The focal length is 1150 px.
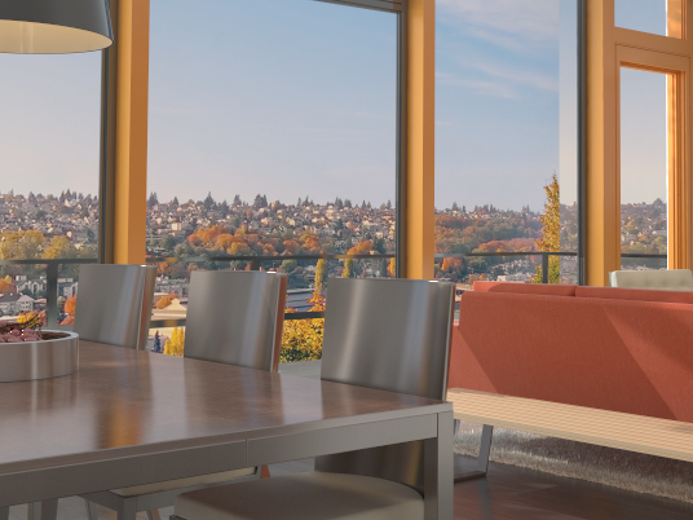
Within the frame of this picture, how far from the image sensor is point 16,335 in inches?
122

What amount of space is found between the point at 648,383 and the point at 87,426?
2991 millimetres

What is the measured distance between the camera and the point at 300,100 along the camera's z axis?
294 inches

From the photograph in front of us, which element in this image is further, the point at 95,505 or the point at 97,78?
the point at 97,78

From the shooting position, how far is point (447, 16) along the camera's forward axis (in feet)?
27.1

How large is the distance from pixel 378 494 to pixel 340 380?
0.40 m

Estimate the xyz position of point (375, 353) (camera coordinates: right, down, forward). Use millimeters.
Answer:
(77, 242, 3005)

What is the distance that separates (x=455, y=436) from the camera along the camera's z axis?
19.0ft

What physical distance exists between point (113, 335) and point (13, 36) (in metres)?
1.21

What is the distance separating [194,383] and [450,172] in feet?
18.4

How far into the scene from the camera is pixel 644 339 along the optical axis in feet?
15.4

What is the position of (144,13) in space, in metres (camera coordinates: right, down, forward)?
(-1.15, -1.40, 6.54)

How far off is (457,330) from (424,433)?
3.07 metres

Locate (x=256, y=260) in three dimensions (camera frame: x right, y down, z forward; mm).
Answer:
(-562, 0, 7294)

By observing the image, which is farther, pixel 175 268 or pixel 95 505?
pixel 175 268

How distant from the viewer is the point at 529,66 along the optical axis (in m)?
8.81

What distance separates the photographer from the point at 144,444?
2.11 meters

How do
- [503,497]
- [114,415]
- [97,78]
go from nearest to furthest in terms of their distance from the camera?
[114,415] → [503,497] → [97,78]

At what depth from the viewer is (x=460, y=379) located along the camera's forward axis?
5626 millimetres

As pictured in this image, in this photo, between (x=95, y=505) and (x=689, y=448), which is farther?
(x=95, y=505)

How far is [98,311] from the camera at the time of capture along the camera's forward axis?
13.7 ft

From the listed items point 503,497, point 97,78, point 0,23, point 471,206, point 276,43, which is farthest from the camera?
point 471,206

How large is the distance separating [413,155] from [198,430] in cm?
586
